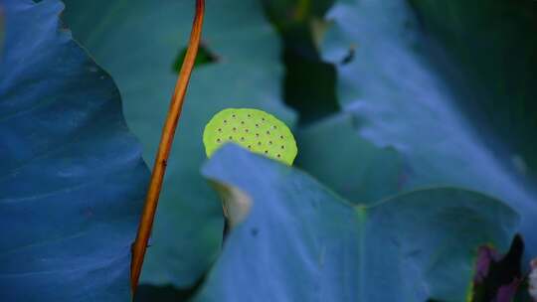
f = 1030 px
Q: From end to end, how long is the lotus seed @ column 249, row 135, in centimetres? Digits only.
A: 9.5
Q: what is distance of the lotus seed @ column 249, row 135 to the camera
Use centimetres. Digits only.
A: 108.8
